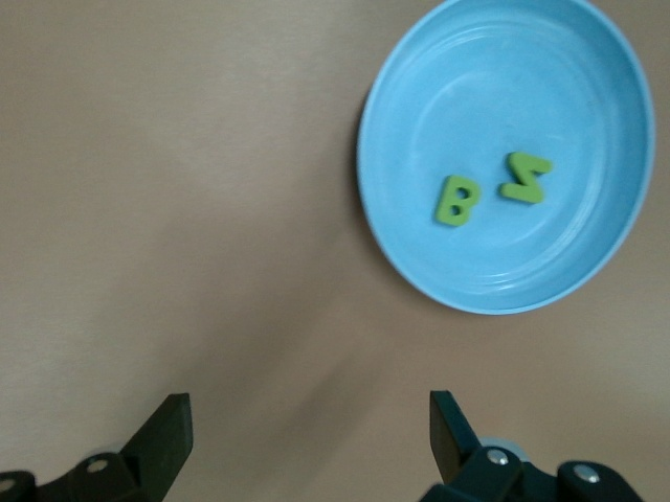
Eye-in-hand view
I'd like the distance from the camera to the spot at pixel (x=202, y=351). 0.257 meters
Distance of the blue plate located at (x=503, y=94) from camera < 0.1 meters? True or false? False
